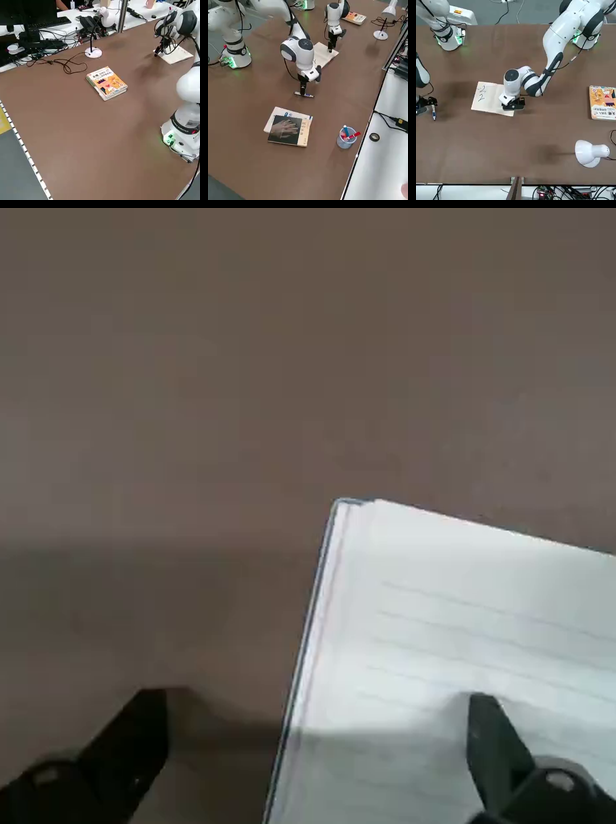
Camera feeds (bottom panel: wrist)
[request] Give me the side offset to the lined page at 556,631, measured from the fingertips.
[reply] Right: 2.6 inches
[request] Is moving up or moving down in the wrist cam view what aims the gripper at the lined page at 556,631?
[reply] Up
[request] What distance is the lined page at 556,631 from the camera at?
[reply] 5.5 inches
